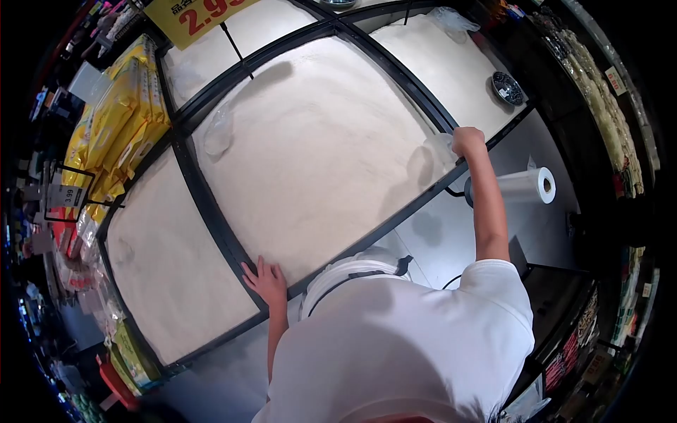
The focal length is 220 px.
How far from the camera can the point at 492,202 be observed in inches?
13.22

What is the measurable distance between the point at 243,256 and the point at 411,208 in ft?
1.73

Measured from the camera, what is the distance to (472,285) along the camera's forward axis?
21.8cm

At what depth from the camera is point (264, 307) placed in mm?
614

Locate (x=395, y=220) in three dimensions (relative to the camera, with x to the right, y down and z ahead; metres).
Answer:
(0.170, 0.003, 0.611)

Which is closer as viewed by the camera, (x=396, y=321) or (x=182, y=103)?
(x=396, y=321)

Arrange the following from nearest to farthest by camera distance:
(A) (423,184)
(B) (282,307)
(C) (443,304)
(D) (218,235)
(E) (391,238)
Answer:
(C) (443,304)
(B) (282,307)
(D) (218,235)
(A) (423,184)
(E) (391,238)

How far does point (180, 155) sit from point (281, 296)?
0.63 m

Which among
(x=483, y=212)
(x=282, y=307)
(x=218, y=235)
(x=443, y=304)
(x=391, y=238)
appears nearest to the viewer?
(x=443, y=304)

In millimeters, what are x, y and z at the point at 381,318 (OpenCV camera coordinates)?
(49, 108, 217)

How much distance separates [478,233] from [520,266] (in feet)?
7.23

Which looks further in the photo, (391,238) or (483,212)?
(391,238)

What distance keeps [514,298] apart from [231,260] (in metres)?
0.68

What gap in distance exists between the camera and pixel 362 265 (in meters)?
0.49

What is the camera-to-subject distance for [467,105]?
2.659 feet

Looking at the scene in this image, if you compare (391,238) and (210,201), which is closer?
(210,201)

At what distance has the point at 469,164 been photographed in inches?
14.61

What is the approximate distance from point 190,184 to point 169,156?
10.36 inches

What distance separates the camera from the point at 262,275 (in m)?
0.59

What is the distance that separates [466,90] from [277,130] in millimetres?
929

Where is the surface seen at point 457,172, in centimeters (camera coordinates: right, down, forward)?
(38.9, -15.1, 60.9)

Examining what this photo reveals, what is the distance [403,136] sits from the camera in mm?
686

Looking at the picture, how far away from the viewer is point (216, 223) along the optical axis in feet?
2.05
